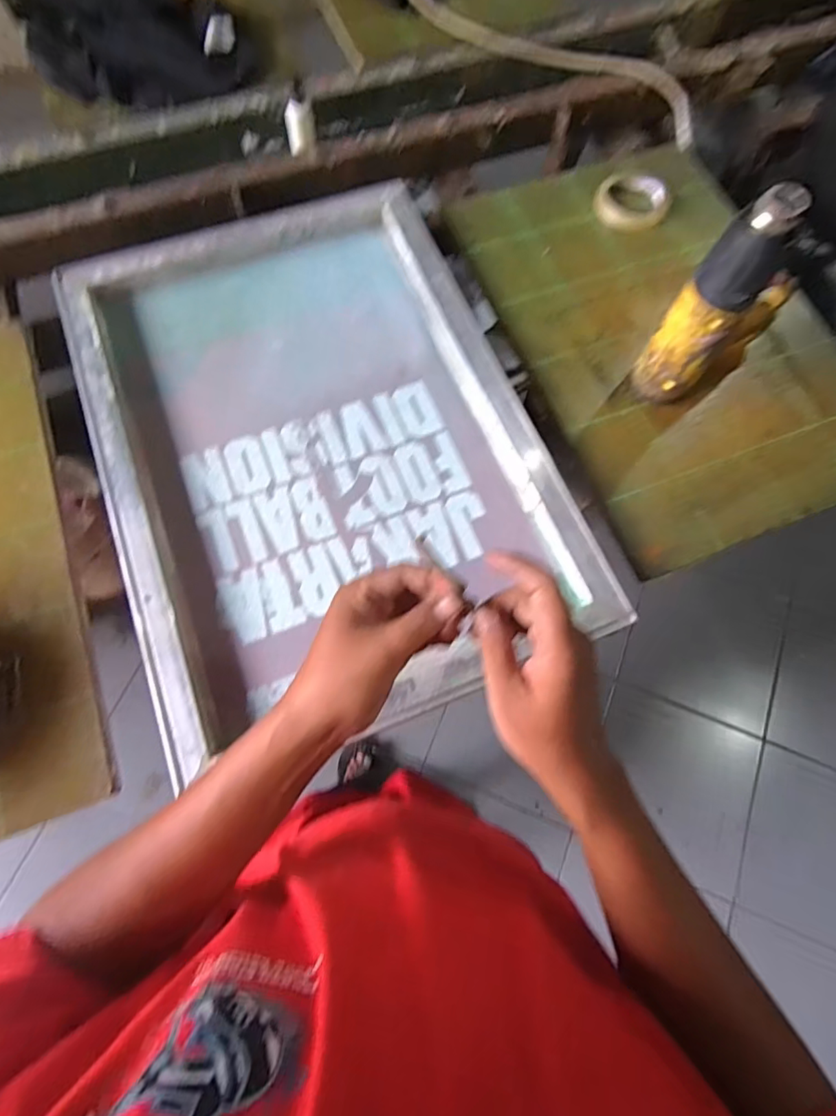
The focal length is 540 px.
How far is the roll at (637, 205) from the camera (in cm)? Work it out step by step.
Edge pixels: (592, 201), (672, 201)
True size ≈ 11.5 cm
Apparent size = 672 - 592 = 80 px
Depth = focal length · true size / apparent size = 540 · 11.5 / 80 = 77.6 cm
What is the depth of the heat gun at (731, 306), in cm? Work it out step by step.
Edge pixels: (808, 189), (652, 402)
True size ≈ 28.8 cm
Apparent size = √((808 - 652)² + (402 - 189)²) = 264 px
Depth = focal length · true size / apparent size = 540 · 28.8 / 264 = 58.9 cm
